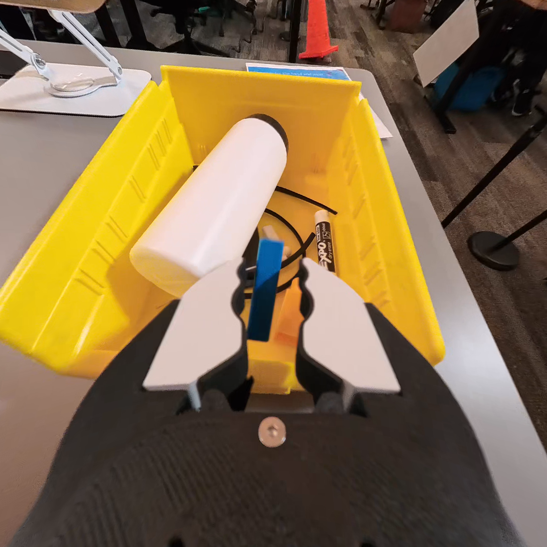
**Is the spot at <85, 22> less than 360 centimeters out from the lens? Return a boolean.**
true

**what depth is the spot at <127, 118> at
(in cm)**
19.0 centimeters

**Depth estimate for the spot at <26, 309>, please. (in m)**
0.116 meters

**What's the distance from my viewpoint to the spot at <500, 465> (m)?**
0.169 meters

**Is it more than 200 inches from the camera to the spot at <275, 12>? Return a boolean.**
false

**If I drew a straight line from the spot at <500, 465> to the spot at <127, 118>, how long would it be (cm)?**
39.5 centimeters

